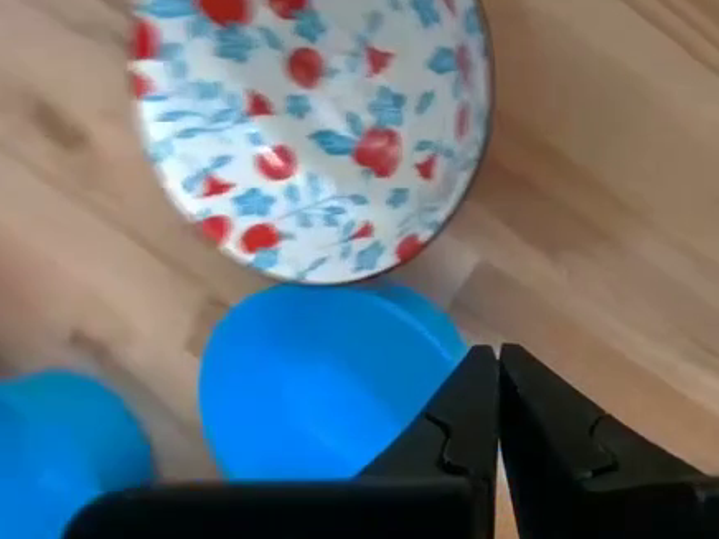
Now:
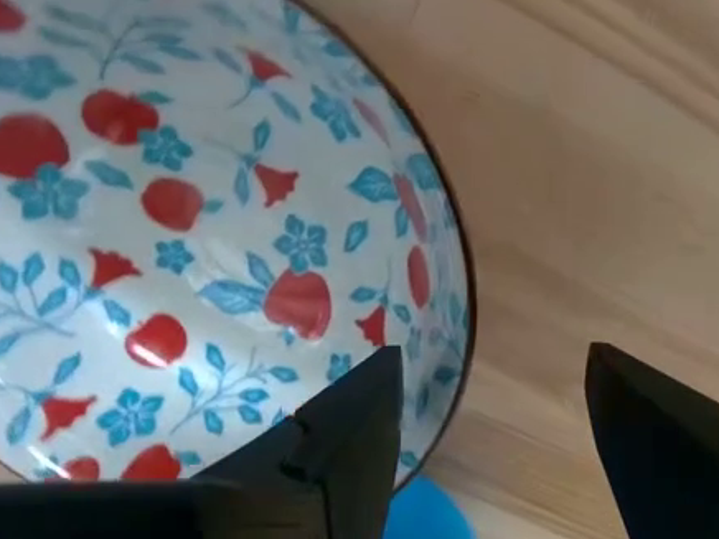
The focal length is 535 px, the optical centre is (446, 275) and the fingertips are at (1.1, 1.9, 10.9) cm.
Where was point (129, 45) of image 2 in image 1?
out of view
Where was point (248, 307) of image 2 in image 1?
[341, 151]
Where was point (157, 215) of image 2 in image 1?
[294, 74]
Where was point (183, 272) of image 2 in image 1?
[303, 119]
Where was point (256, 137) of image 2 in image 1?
[370, 23]
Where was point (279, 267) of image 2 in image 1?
[368, 124]
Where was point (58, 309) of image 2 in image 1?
[223, 122]
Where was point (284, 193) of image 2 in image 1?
[380, 68]
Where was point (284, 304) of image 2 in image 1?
[368, 151]
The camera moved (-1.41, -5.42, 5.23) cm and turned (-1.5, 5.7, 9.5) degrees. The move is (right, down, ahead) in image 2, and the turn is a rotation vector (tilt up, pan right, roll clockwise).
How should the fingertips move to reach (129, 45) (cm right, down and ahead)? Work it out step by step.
Same point in image 1: out of view, so can't triangulate
Depth by eye ≈ 12.1 cm
Right of the camera ≈ -7.3 cm
Down from the camera ≈ -5.3 cm
Offset = (right, down, depth) - fingertips = (-7.3, -5.3, 12.1) - (1.1, 1.9, 10.9) = (-8.4, -7.2, 1.2) cm
Between the fingers? no
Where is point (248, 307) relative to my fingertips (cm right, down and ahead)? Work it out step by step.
Same point in image 1: (341, 151)
Lens distortion: small
With the camera's turn undone = (341, 151) rotated by (1.5, -5.7, -9.5) degrees = (263, 157)
Parallax in y = 157 - 307 = -150 px
Pixels from centre = 157 - 275 = -118 px
Depth = (focal length * move down - pixels from centre * move ahead) / parallax = (535 * (-5.42) - (-118) * 5.23) / (-150) = (-2899.7 - (-617.14)) / (-150) = -2282.56 / (-150) = 15.2 cm
Right of the camera = (x - centre x) * depth / focal length = (248 - 446) * 15.2 / 535 = -5.6 cm
Down from the camera = (y - centre y) * depth / focal length = (307 - 275) * 15.2 / 535 = 0.9 cm
Offset = (right, down, depth) - fingertips = (-5.6, 0.9, 15.2) - (1.1, 1.9, 10.9) = (-6.7, -1.0, 4.3) cm
Between the fingers? no
